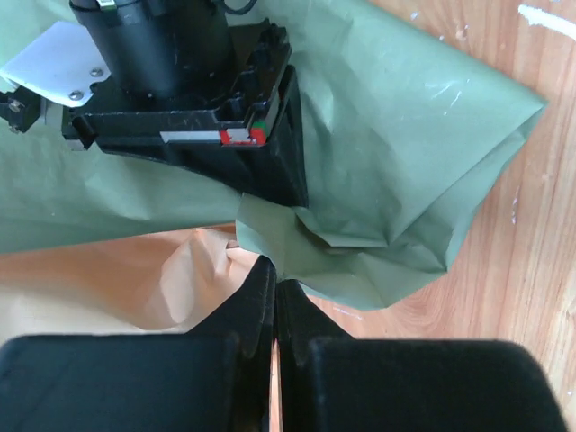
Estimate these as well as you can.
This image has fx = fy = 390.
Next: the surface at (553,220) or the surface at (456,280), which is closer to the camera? the surface at (553,220)
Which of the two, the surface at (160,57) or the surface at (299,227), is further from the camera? the surface at (299,227)
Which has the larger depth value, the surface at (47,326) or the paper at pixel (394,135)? the paper at pixel (394,135)
